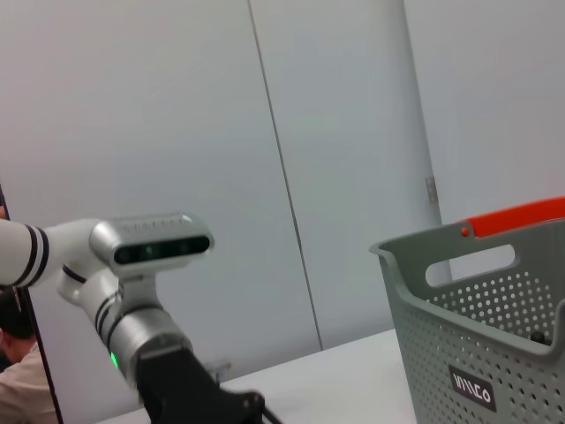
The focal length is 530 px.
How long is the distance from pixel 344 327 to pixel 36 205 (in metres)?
0.51

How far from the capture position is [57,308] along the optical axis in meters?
0.77

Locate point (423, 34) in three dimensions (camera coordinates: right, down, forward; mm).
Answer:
(213, -285, 851)

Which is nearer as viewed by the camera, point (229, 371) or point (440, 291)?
point (440, 291)

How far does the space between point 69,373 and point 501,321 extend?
59.2 cm

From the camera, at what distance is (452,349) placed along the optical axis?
41.4cm

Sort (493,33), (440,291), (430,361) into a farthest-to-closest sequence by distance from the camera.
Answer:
(493,33) → (440,291) → (430,361)

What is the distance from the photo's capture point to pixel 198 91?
813 millimetres

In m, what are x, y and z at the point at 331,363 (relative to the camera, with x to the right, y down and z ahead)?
(0.064, 0.220, 0.793)

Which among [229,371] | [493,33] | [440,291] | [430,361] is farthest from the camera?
[229,371]

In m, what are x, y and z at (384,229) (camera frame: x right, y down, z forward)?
(0.164, 0.025, 0.908)

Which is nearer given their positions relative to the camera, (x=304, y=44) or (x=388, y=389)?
(x=388, y=389)

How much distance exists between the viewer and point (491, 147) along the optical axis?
2.501 feet

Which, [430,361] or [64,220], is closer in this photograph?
[430,361]

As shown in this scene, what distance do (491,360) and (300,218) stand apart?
1.720ft

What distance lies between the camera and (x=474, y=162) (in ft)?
2.63

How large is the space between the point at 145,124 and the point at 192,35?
0.499 ft

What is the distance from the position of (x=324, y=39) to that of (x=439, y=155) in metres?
0.27

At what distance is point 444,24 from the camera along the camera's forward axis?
0.80m

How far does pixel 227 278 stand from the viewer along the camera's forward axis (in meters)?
0.84

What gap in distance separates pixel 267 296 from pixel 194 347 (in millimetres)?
136

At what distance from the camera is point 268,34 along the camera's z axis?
2.746 ft

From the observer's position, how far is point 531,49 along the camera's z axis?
2.199ft
